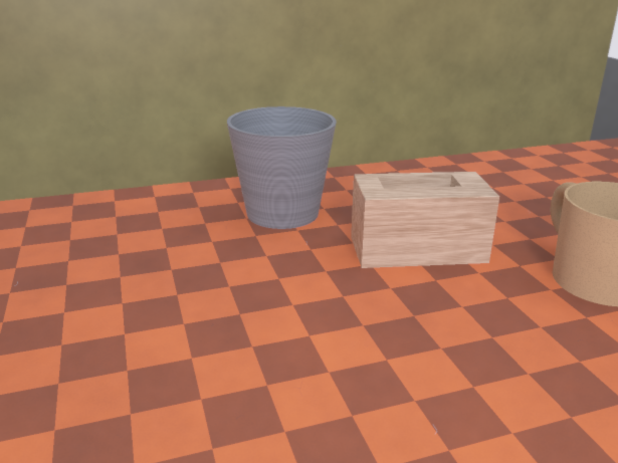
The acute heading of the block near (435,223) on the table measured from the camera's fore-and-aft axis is 85 deg.
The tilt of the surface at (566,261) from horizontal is 87 deg.
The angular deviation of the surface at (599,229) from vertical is 3 deg.
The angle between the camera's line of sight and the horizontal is 26 deg.
